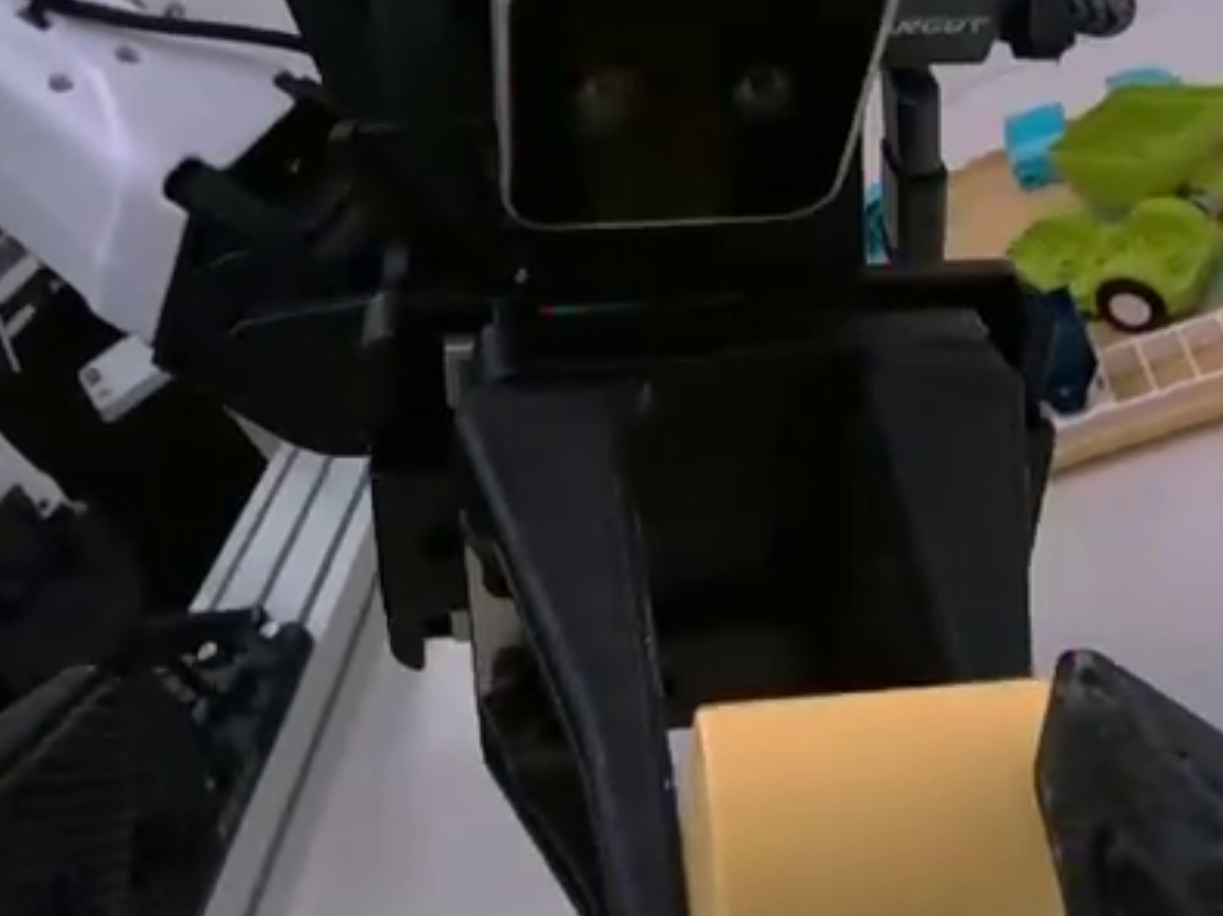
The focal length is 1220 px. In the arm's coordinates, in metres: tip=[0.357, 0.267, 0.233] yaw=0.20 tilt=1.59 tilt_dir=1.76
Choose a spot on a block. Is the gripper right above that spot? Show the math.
Block: pixel (880, 861)
Spot straight below the gripper: (680, 860)
Gap right in the image ≈ 0.016 m
Gap up in the image ≈ -0.003 m
Image right, in the arm's axes = (cos(yaw), sin(yaw)) = (cos(0.20), sin(0.20)) = (0.980, 0.199)
Image up, in the arm's axes = (-sin(yaw), cos(yaw)) = (-0.199, 0.980)
Move = gap right × image right + gap up × image up = 0.016 × (0.980, 0.199) + (-0.003) × (-0.199, 0.980) = (0.016, 0.000) m
Goal = tip + move = (0.357, 0.267) + (0.016, 0.000) = (0.373, 0.267) m
Length of the move = √(0.016² + 0.000²) = 0.016 m
Lined up (within 0.02 m)? 0.016 < 0.02, so yes
